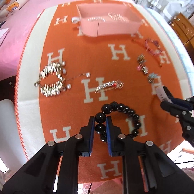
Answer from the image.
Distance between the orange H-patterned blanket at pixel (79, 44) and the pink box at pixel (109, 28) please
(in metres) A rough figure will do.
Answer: 0.09 m
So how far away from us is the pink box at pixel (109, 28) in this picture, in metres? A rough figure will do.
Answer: 0.18 m
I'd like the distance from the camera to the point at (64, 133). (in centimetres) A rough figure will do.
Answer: 16 cm
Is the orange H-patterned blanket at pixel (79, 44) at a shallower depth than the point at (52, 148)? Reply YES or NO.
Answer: NO
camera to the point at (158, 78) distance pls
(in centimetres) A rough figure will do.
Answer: 19 cm
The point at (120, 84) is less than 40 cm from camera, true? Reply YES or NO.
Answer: YES
